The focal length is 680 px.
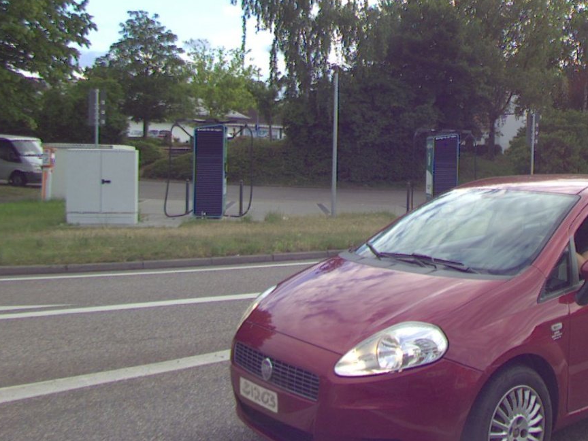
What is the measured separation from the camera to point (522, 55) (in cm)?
4303

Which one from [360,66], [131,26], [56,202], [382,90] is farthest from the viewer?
[131,26]

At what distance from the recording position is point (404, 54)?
3515 centimetres

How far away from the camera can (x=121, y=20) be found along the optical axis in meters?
47.5

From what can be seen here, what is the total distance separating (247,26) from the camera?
113 ft

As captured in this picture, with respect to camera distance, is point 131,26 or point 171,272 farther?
point 131,26

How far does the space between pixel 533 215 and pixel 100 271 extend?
22.0 ft

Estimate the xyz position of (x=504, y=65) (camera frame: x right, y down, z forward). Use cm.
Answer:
(1388, -976, 4262)

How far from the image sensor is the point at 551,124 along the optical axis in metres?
23.1

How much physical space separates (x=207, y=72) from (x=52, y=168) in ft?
167

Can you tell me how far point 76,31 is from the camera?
23876 mm

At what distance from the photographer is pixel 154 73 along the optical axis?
48.0 metres

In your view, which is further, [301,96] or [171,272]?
[301,96]

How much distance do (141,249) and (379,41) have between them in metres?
27.6

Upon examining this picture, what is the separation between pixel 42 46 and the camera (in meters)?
22.3

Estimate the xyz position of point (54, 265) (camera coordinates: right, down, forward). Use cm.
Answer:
(-326, 58, 988)

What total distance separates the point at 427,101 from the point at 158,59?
1930 centimetres

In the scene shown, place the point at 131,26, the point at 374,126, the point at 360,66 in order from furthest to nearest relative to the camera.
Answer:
the point at 131,26 → the point at 374,126 → the point at 360,66

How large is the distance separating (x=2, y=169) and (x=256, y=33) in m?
13.4

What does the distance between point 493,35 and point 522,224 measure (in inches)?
1575

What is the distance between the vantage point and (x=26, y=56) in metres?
26.3

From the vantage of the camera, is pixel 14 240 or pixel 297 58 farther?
pixel 297 58

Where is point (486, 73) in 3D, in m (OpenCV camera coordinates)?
(10.33, -7.55, 34.92)
